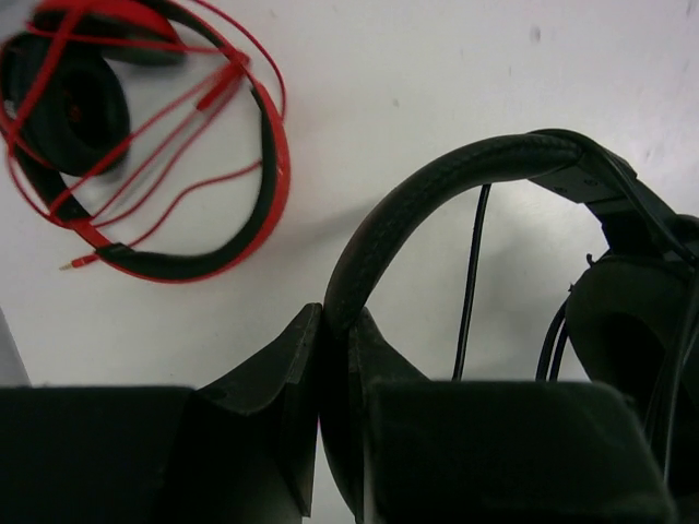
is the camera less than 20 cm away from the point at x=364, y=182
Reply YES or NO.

NO.

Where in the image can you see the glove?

There isn't a glove in this view.

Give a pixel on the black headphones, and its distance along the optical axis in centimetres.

x=628, y=322, 19.3 cm

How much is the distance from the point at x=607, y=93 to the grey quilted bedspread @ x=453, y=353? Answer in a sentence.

I can't see the grey quilted bedspread here.

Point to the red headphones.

x=273, y=164

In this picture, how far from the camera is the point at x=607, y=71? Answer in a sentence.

The camera is 26.8 cm from the point at x=607, y=71.

